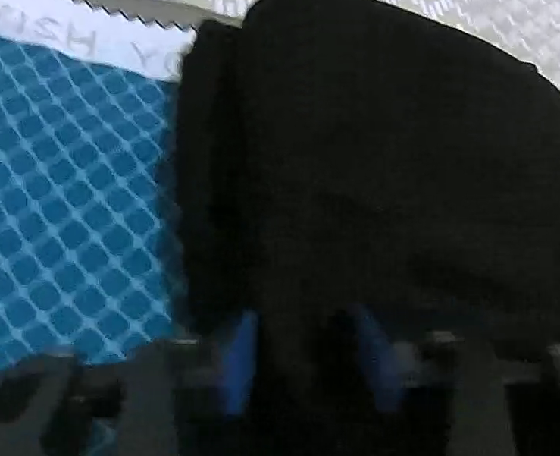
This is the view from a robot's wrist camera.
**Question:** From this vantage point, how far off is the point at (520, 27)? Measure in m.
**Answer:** About 0.438 m from the camera.

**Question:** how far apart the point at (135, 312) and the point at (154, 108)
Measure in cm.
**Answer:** The distance is about 9.0 cm.

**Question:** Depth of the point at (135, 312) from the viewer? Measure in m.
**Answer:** Maybe 0.184 m.

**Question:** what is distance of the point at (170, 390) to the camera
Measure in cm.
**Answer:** Around 8.0 cm.

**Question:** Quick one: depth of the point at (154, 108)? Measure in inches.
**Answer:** About 9.0 in.

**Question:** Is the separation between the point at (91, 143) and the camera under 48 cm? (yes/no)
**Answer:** yes

